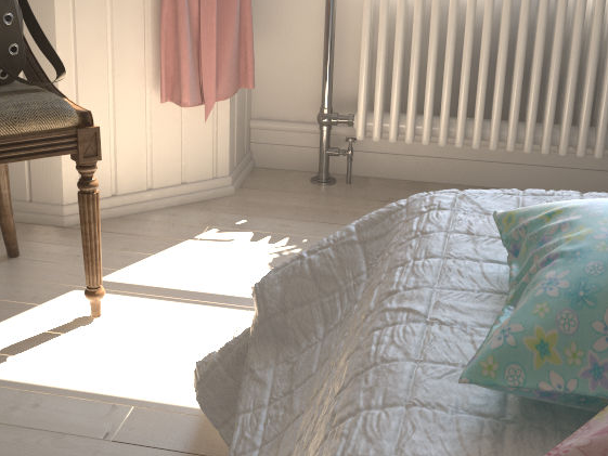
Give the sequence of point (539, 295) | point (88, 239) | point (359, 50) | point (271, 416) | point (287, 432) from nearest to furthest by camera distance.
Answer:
point (539, 295), point (287, 432), point (271, 416), point (88, 239), point (359, 50)

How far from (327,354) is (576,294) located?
46 centimetres

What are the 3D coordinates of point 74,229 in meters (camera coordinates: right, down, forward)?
(-0.61, 0.00, 2.51)

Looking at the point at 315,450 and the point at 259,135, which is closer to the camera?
the point at 315,450

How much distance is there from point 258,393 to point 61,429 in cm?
53

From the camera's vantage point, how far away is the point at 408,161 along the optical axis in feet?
9.76

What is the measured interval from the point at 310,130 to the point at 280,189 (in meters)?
0.24

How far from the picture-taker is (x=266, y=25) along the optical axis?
2.91m

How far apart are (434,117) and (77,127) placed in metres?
1.24

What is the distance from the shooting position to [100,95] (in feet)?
8.13

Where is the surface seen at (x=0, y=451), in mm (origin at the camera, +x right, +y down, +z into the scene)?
(-503, 370, 1578)

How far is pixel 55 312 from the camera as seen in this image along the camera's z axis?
6.74 feet

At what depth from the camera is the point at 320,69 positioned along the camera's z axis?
293 centimetres

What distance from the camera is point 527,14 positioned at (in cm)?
262

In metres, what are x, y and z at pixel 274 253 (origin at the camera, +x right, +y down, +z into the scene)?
(-0.07, 0.06, 2.41)

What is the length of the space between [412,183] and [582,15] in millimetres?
706

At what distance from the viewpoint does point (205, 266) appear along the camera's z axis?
231 centimetres

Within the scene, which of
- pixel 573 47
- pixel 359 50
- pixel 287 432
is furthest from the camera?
pixel 359 50

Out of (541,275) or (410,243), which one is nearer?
(541,275)

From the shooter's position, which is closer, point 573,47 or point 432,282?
point 432,282

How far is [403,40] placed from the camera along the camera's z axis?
2.70m

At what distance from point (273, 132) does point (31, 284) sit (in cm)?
108

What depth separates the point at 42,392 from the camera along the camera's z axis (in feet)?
5.75
